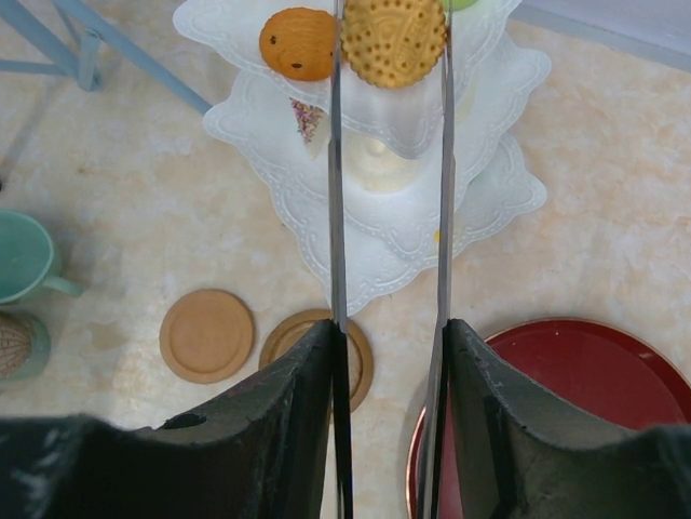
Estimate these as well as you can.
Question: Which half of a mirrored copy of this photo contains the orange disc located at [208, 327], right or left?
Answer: right

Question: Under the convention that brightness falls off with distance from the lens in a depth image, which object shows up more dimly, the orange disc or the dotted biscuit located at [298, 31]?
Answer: the orange disc

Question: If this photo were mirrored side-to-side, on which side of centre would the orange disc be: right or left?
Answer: right

